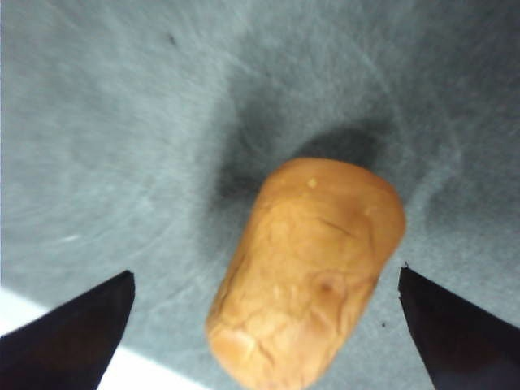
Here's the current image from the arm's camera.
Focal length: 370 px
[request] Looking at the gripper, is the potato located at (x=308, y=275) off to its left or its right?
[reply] right
